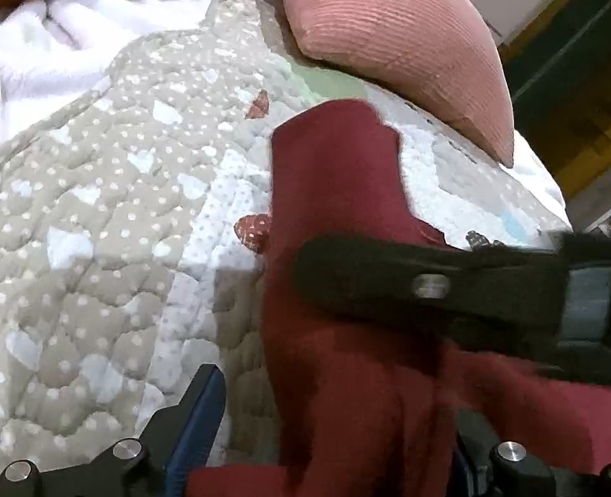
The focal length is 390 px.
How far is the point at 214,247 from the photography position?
0.517 feet

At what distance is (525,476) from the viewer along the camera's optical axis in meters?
0.06

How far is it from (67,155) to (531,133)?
333.2cm

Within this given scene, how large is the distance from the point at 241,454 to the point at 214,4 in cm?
36.3

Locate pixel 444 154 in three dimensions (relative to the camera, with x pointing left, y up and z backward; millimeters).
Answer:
(-138, 96, -369)

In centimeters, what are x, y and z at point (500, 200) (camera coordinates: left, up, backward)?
(-22.4, 5.9, -41.1)

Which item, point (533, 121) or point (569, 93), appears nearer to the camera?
point (569, 93)

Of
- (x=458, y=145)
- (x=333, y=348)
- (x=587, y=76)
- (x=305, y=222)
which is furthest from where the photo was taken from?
(x=587, y=76)

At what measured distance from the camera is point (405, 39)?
31.8 centimetres

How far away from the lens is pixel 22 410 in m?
0.08

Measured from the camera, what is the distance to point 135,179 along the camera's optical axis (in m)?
0.15

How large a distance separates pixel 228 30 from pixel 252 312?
0.846 ft

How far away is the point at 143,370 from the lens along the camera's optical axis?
110 millimetres

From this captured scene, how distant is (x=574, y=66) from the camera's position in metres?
2.31

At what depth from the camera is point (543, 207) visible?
56.1 centimetres

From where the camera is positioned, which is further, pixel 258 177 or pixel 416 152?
pixel 416 152

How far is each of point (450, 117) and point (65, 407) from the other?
48.4cm
